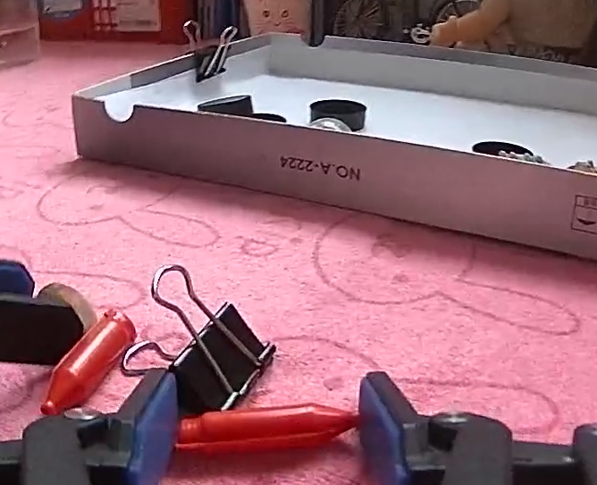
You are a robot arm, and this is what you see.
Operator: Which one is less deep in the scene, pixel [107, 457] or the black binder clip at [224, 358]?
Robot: pixel [107, 457]
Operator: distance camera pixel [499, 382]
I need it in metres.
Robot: roughly 0.189 metres
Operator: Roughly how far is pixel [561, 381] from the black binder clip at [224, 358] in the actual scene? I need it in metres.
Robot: roughly 0.101 metres
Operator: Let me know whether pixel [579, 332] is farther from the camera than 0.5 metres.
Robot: no
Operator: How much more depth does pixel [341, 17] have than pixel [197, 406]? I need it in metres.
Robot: roughly 0.483 metres
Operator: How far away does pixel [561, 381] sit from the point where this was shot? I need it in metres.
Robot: roughly 0.188 metres
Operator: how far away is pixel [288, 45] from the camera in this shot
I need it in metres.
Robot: roughly 0.521 metres
